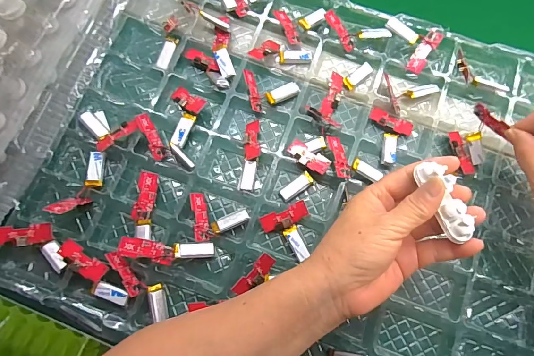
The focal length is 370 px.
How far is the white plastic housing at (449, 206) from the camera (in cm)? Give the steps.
Endpoints: (425, 161), (466, 242)
Real size ~ 6.5 cm
Size in the image = sqrt((466 - 425)**2 + (242 - 161)**2) = 91 px
Depth = focal length * real size / size in the image = 370 * 6.5 / 91 = 26.4 cm
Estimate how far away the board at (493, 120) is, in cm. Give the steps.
Endpoints: (474, 107), (507, 133)
Real size ~ 3.8 cm
Size in the image = sqrt((507 - 474)**2 + (133 - 107)**2) = 42 px
Depth = focal length * real size / size in the image = 370 * 3.8 / 42 = 33.5 cm
